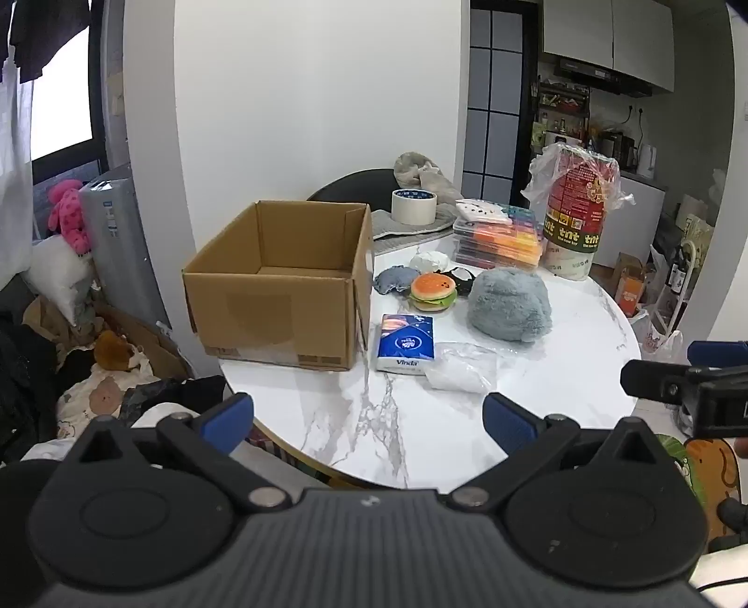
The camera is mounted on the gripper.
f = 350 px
Q: Judging by the image, how wide do you think the burger plush near column 432, row 292 is (centimetres)?
A: 5.4 cm.
Q: camera to the grey plush toy near column 507, row 302 distance pls
(in centimetres)
A: 32.2 cm.
Q: hey which is further back, the cardboard box near column 279, row 290 or the burger plush near column 432, row 292
A: The burger plush.
